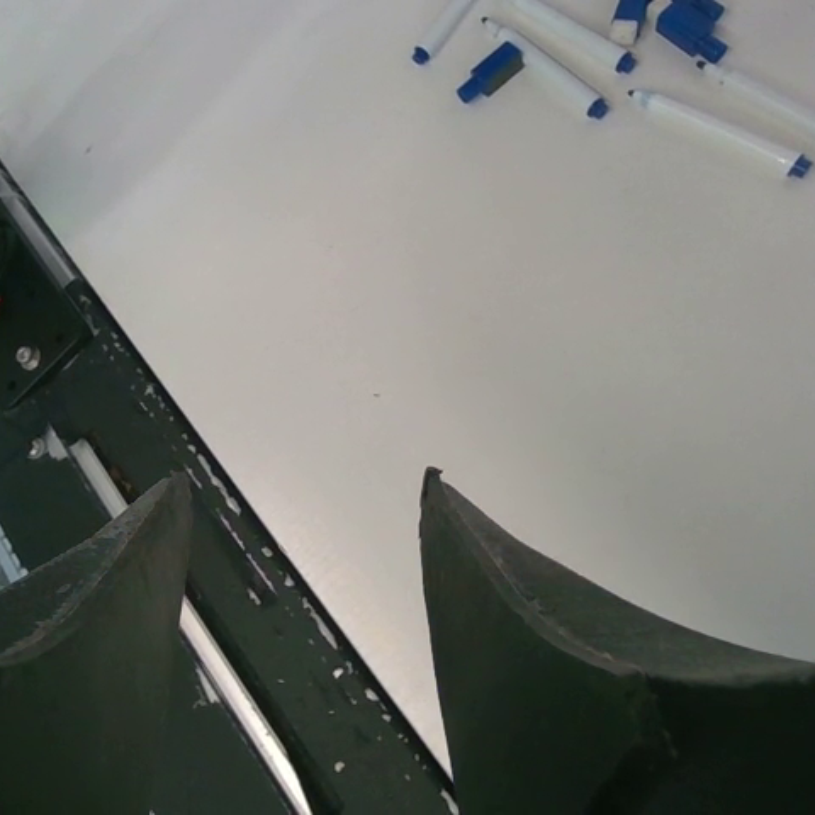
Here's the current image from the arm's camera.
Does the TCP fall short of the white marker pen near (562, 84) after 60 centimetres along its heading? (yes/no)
no

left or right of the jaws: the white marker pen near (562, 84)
right

